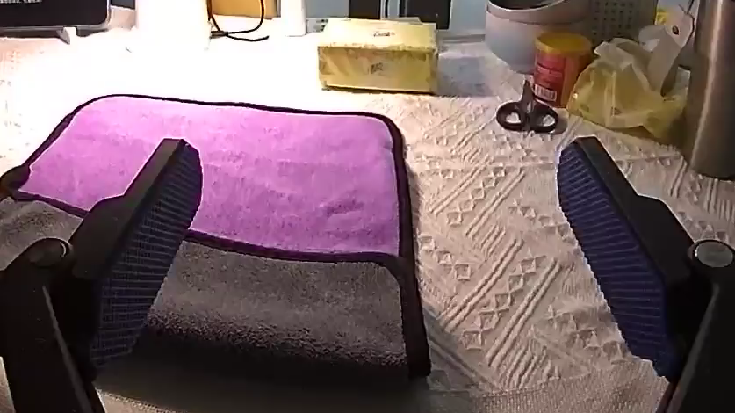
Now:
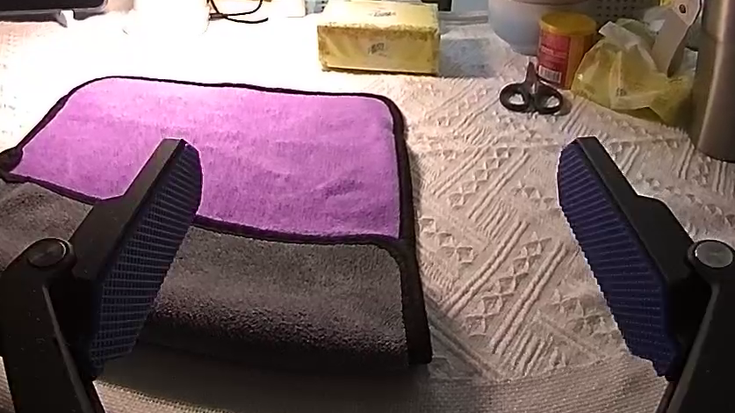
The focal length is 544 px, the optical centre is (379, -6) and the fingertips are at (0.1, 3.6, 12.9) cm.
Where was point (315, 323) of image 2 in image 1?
[319, 338]
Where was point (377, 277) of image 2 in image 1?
[377, 294]
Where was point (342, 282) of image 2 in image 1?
[344, 298]
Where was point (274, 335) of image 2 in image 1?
[280, 349]
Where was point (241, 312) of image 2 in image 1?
[248, 327]
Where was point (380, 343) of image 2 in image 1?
[381, 356]
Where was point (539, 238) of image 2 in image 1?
[534, 255]
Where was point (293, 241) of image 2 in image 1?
[296, 258]
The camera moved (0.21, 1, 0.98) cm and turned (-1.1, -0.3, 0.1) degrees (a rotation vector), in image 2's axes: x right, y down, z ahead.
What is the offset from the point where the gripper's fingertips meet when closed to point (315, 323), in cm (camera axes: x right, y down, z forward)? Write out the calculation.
Same point in image 1: (319, 338)
Lens distortion: too large to triangulate
Depth ~ 20.7 cm
Right of the camera ~ -2.8 cm
Down from the camera ~ 14.5 cm
From the fingertips = (right, down, depth) - fingertips = (-2.8, 14.5, 20.7) - (0.1, 3.6, 12.9) = (-2.9, 10.9, 7.8) cm
Would closing now pinch that exact spot? no
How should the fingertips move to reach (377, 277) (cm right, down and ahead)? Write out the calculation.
Same point in image 1: (377, 294)
Lens distortion: too large to triangulate
Depth ~ 24.8 cm
Right of the camera ~ -0.1 cm
Down from the camera ~ 14.3 cm
From the fingertips = (right, down, depth) - fingertips = (-0.1, 14.3, 24.8) - (0.1, 3.6, 12.9) = (-0.2, 10.7, 11.9) cm
Would closing now pinch that exact spot? no
